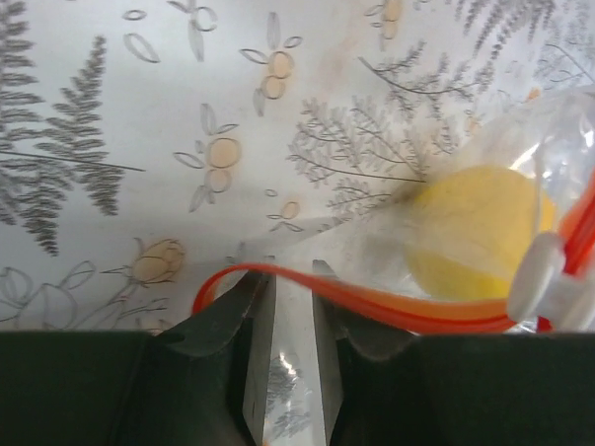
So how far is the spot at (233, 191) from the spot at (389, 180) (m)?
0.095
So how far is the spot at (293, 359) from the spot at (370, 6) (m)?
0.173
So how far is the spot at (476, 163) from the spot at (46, 421) (m)?
0.274
Tell me how far into the scene the spot at (46, 421) sits, measured from the camera. [m]
0.029
